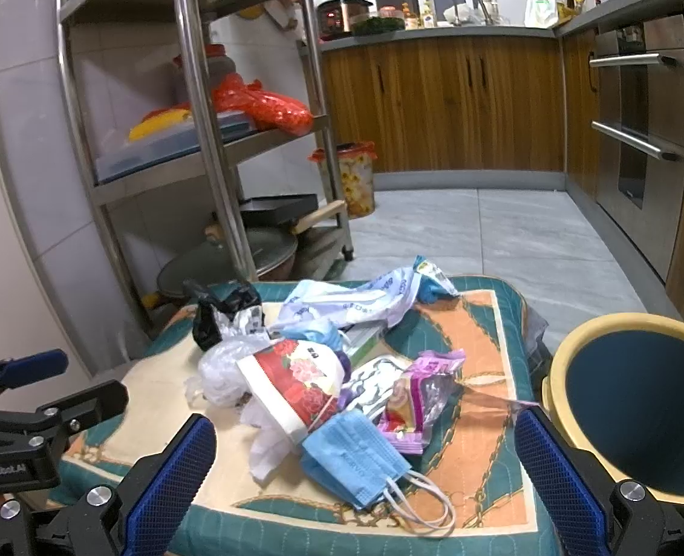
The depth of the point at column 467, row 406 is 0.32m.
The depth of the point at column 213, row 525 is 0.24m.
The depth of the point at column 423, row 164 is 1.71m.
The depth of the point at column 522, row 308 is 0.49m.
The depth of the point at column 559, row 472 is 0.07m.
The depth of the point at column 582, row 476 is 0.07m.
